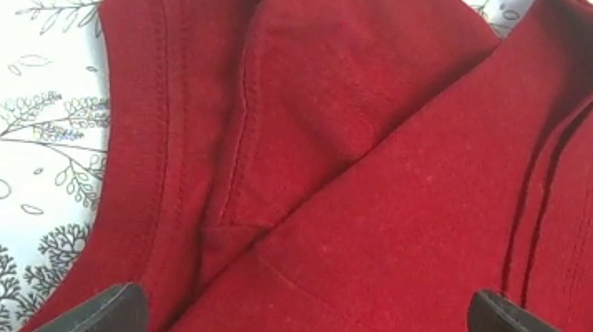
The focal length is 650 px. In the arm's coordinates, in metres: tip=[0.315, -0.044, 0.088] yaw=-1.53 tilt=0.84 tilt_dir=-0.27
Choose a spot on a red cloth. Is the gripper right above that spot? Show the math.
Red cloth: at (341, 161)
Where the gripper would land: (243, 266)
Offset right in the picture ≈ 0.032 m
Offset up in the picture ≈ 0.033 m
Picture right, in the arm's axes = (cos(yaw), sin(yaw)) = (cos(-1.53), sin(-1.53)) = (0.041, -0.999)
Picture up, in the arm's axes = (-sin(yaw), cos(yaw)) = (0.999, 0.041)
Move = offset right × picture right + offset up × picture up = 0.032 × (0.041, -0.999) + 0.033 × (0.999, 0.041) = (0.034, -0.031) m
Target = tip + move = (0.315, -0.044) + (0.034, -0.031) = (0.349, -0.075) m
Length of the move = √(0.034² + (-0.031)²) = 0.046 m
Lined up (within 0.02 m)? 0.046 ≥ 0.02, so no
